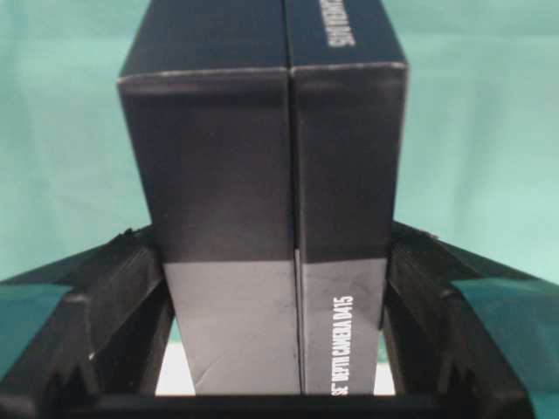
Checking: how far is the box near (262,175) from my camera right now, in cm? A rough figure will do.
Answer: 11
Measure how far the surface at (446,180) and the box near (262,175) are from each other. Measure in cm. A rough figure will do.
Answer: 26
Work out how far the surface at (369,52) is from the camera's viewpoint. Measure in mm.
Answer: 101
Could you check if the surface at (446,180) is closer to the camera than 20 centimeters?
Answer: No.
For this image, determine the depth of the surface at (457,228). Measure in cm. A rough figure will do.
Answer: 37
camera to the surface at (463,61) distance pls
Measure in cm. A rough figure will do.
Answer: 31
